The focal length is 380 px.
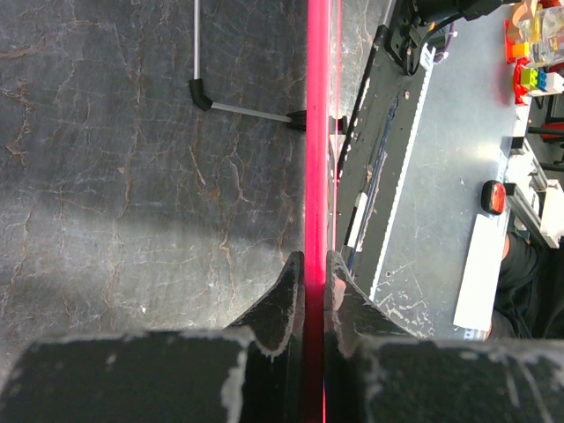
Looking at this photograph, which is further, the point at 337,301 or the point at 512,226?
the point at 512,226

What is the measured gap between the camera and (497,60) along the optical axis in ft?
2.371

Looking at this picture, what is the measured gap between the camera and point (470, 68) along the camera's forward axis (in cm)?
64.1

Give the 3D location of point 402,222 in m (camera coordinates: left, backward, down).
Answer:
(-0.172, -0.529, 0.016)

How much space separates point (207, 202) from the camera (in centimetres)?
32.8

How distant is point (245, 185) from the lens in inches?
13.86

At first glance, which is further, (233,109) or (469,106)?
(469,106)

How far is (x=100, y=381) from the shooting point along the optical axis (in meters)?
0.035

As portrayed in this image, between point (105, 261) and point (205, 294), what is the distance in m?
0.088

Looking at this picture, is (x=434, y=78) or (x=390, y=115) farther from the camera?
(x=434, y=78)

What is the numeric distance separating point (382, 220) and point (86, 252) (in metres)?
0.347

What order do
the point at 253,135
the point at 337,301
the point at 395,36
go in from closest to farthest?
the point at 337,301 → the point at 253,135 → the point at 395,36

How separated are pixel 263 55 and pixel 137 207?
0.585 feet

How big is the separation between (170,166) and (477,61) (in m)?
0.611

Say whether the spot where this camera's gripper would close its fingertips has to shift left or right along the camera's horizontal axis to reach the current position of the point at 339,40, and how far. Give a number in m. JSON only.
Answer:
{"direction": "right", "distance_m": 0.052}

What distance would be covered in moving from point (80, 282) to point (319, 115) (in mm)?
231

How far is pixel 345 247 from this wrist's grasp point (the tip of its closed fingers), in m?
0.311

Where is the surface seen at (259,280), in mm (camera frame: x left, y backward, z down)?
(21, -370, 66)

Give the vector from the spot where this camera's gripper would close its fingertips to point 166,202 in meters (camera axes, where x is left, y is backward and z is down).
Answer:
(0.102, -0.157, -0.026)

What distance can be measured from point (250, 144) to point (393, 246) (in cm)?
26.9

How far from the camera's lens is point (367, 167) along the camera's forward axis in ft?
1.537

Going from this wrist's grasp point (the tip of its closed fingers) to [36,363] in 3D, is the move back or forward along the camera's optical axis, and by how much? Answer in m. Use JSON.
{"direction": "back", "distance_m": 0.111}

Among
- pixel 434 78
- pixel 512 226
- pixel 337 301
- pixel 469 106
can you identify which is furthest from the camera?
pixel 512 226

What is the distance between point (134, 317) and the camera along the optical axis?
0.972 ft

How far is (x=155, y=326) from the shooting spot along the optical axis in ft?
1.009

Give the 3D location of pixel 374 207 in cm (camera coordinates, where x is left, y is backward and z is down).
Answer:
(-12.1, -48.3, -0.5)

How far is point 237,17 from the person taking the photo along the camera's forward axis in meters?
0.334
